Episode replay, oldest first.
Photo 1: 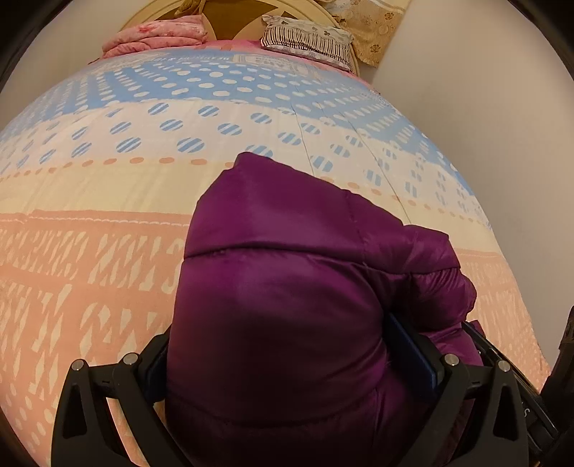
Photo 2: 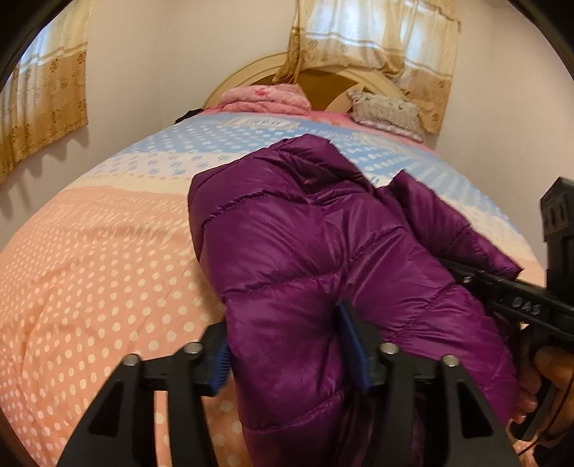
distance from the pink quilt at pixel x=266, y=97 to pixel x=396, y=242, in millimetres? 1317 millimeters.
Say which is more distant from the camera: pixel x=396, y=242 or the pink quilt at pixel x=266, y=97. The pink quilt at pixel x=266, y=97.
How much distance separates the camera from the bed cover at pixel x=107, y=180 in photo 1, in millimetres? 137 millimeters.
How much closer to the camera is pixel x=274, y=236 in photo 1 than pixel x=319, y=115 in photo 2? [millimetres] 1166 millimeters.
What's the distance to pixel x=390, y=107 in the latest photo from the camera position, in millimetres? 1248 millimeters.
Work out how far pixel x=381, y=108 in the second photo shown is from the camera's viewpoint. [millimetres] 1244 millimeters.
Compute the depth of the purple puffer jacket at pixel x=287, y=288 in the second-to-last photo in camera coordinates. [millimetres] 69 millimeters.
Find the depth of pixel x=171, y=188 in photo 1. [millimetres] 152 millimeters.
